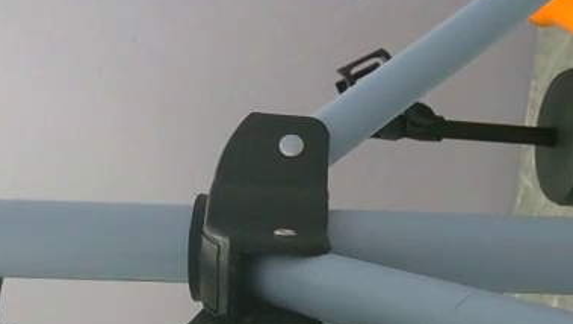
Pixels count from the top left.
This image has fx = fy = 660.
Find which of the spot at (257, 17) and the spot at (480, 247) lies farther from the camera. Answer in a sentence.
The spot at (257, 17) is more distant.
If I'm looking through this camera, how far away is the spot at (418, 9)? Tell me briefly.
27.7 inches, roughly.
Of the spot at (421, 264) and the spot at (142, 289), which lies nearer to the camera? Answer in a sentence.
The spot at (421, 264) is closer.
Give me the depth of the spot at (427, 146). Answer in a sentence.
I'd estimate 28.9 inches.
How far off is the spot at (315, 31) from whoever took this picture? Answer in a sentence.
The depth is 28.1 inches.
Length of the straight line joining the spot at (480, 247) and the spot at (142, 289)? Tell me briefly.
About 26.7 inches, straight-line.
